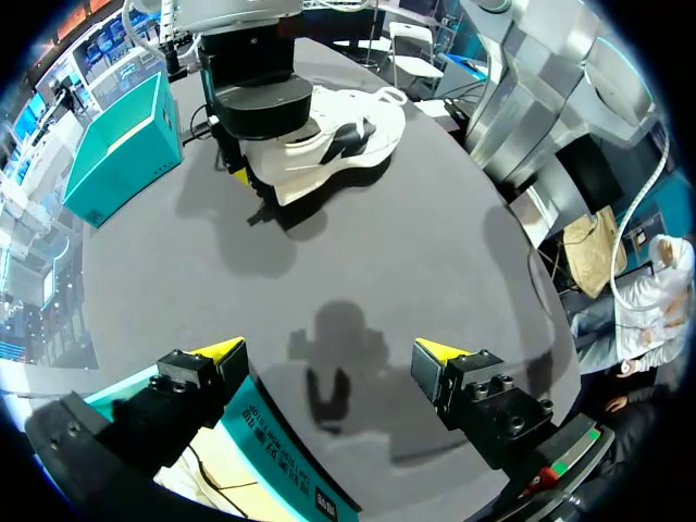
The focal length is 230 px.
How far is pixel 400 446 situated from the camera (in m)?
0.262

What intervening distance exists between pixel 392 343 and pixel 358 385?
3.11 inches

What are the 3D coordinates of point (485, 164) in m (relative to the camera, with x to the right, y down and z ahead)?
(0.527, -0.350, 0.668)

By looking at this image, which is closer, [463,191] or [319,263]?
[319,263]

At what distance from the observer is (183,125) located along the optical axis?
0.425 metres

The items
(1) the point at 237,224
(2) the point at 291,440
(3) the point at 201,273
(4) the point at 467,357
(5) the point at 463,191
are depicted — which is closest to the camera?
(4) the point at 467,357

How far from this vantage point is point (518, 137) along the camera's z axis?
48.9cm

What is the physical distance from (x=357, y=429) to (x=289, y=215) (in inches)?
13.73

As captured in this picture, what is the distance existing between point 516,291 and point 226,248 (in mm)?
536

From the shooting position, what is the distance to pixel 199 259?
328mm

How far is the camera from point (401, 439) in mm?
266

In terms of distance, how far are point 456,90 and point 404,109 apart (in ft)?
2.611

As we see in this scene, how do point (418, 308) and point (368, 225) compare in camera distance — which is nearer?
point (418, 308)

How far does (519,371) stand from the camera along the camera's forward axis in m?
0.307

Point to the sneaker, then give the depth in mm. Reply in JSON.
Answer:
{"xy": [327, 135], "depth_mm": 257}

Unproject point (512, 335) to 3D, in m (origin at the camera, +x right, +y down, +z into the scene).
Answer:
(0.324, 0.142, 0.329)

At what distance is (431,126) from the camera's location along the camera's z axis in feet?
1.556

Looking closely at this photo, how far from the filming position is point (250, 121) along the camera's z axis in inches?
4.74
